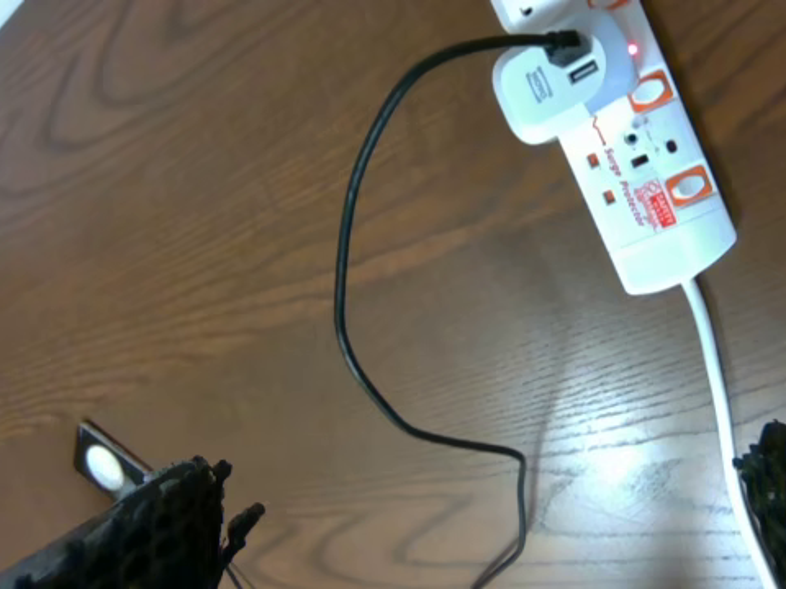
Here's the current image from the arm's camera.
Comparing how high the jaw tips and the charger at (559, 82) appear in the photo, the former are lower.
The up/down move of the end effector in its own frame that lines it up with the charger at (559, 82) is 5.7 cm up.
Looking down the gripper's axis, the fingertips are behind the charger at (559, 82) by 20.6 cm.
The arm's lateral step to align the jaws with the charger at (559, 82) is 4.5 cm right.
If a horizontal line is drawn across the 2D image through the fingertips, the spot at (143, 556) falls below it.
